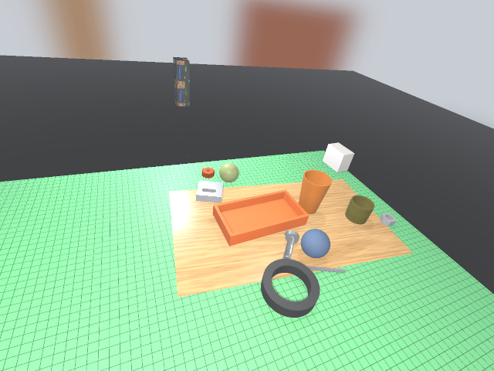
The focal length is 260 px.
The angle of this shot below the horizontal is 36°.
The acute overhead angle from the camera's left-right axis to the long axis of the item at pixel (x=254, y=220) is 26°.
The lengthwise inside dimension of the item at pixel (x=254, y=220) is 8 in.
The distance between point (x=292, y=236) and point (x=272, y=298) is 6 in.
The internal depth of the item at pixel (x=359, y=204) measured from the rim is 2 in.
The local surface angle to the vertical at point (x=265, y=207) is 89°.
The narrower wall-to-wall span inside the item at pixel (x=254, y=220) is 4 in.
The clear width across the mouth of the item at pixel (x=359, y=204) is 2 in.
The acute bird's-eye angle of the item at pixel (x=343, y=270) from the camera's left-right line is 1°.
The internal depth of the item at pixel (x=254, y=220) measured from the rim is 1 in.
